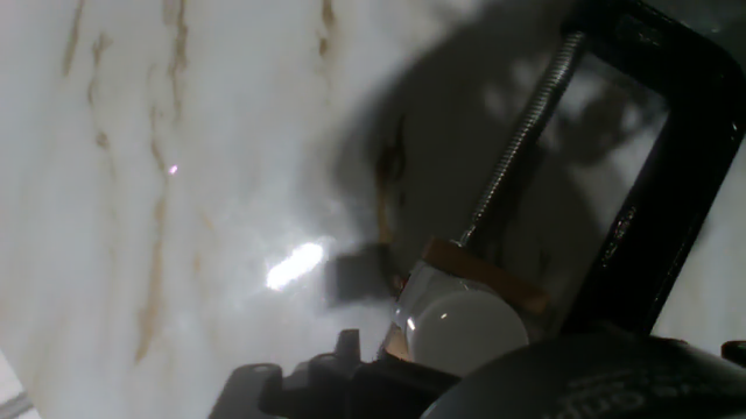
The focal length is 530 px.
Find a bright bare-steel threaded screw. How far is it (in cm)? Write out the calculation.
Position in the image: (557, 75)
Edge pixels: (463, 246), (581, 33)
Span in pixels = √((581 - 463)² + (246 - 33)²) = 244 px
Physical span ≈ 14.5 cm
Distance from the camera = focal length × physical span / span in pixels = 530 × 14.5 / 244 = 31.5 cm
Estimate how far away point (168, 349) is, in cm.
31.2
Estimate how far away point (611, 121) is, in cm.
33.2
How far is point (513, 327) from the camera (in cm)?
21.3
